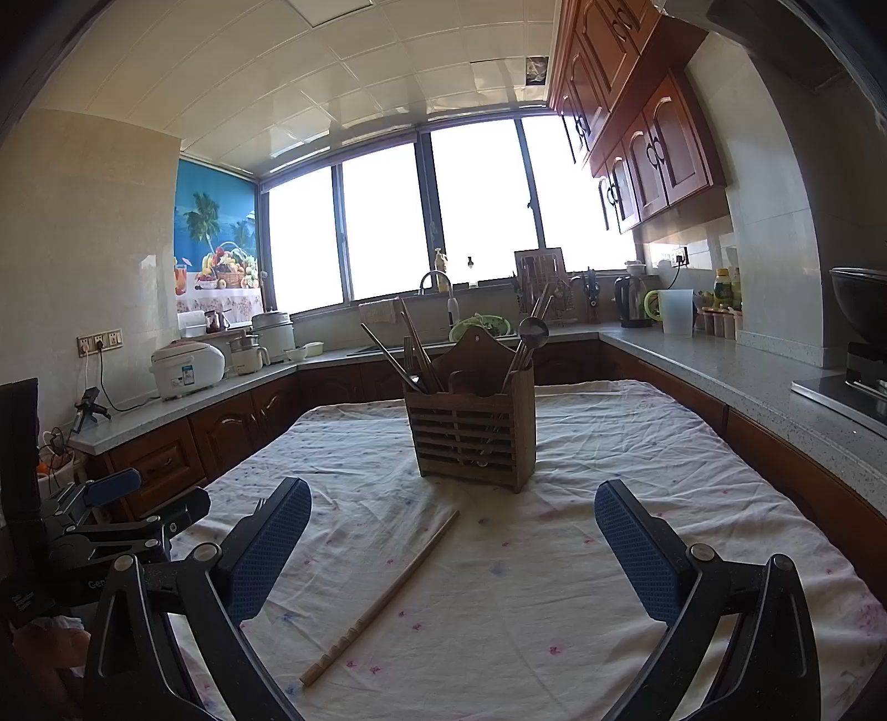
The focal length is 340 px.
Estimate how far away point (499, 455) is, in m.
0.38
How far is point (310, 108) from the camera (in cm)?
140.9
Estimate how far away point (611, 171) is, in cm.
137.8
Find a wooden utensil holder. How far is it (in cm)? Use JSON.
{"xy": [469, 436], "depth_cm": 39.0}
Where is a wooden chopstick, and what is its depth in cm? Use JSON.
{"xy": [395, 587], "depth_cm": 24.1}
